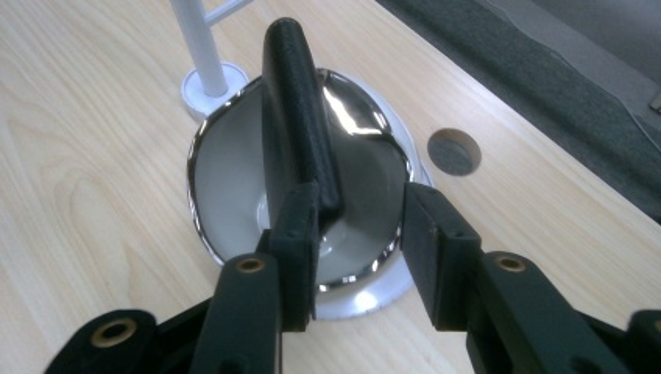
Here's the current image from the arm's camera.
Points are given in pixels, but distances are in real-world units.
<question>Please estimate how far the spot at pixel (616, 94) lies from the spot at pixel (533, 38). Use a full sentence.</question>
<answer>A string stretched from the spot at pixel (616, 94) to the spot at pixel (533, 38) would measure 33cm.</answer>
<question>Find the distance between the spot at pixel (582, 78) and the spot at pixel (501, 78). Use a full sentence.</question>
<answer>The Euclidean distance from the spot at pixel (582, 78) to the spot at pixel (501, 78) measures 30cm.</answer>
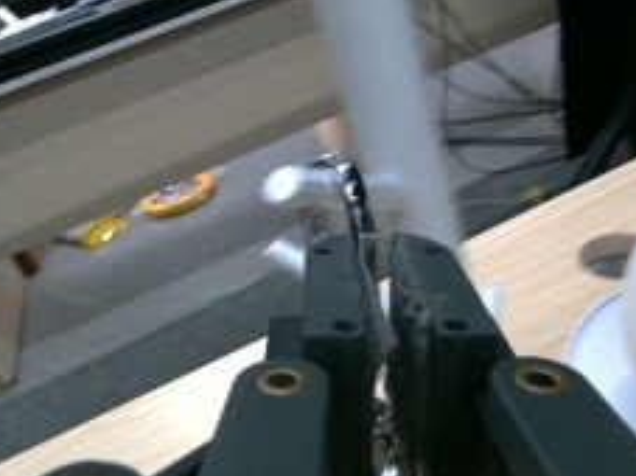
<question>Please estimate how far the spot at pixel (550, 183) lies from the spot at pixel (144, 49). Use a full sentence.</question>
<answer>A string stretched from the spot at pixel (550, 183) to the spot at pixel (144, 49) would measure 106cm.</answer>
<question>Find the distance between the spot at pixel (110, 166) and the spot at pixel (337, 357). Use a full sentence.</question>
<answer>The Euclidean distance from the spot at pixel (110, 166) to the spot at pixel (337, 357) measures 137cm.</answer>
